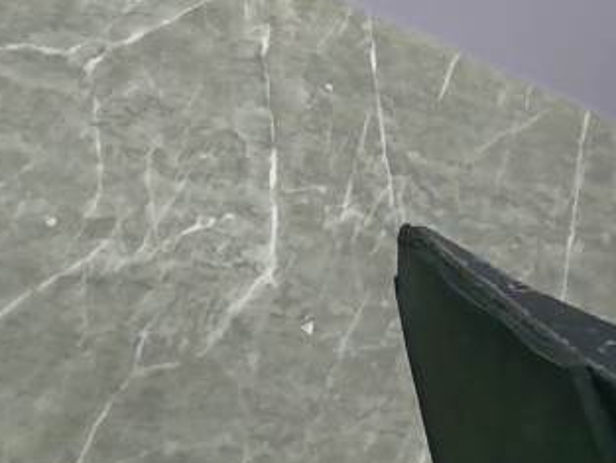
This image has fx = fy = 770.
- Point 461,331 — depth? I need it in cm. Leave out the unit.
= 11.8
- Identify the one closer to the camera: point 337,379 or point 555,391.
= point 555,391
- Roughly how far is point 555,391 from point 46,249 in the actual scene? I need it in cm. Leave out the unit.
= 39.0
- Depth reading at point 331,40? I need it in cm. Leave out the unit.
= 61.8
